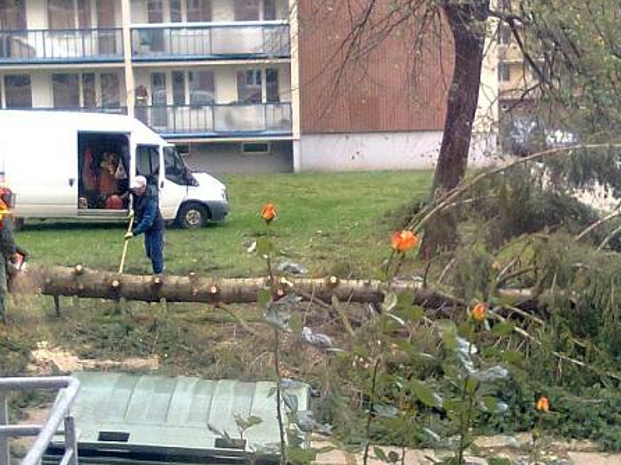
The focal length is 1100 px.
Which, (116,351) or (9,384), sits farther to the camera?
(116,351)

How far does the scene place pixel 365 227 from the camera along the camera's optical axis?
15762mm

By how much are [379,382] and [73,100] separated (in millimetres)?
29147

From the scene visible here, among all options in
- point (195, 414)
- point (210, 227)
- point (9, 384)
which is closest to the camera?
point (9, 384)

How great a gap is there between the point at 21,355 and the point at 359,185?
17.6m

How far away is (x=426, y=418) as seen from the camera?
538cm

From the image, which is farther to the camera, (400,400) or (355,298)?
(355,298)

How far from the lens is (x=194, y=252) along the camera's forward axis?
1744 centimetres

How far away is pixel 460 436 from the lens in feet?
10.2

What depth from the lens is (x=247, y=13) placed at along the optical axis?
1224 inches

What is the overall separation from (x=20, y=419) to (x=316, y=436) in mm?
4530

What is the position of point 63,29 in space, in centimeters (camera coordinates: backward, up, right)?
(-3054, 568, -693)

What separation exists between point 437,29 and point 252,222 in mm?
8860

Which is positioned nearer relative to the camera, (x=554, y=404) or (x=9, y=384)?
(x=9, y=384)

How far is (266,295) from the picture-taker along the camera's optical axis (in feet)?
10.6

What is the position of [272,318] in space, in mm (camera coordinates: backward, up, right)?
(-3249, -252, -113)

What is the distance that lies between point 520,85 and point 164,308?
5.99 metres

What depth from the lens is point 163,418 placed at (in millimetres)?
4194

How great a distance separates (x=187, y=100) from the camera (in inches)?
1223

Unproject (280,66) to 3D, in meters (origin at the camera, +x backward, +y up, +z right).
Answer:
(-28.89, 4.37, -0.79)

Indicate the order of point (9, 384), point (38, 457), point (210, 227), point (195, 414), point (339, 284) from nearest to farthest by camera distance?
point (38, 457) → point (9, 384) → point (195, 414) → point (339, 284) → point (210, 227)

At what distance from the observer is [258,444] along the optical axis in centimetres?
388

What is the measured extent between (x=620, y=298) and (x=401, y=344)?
227 inches
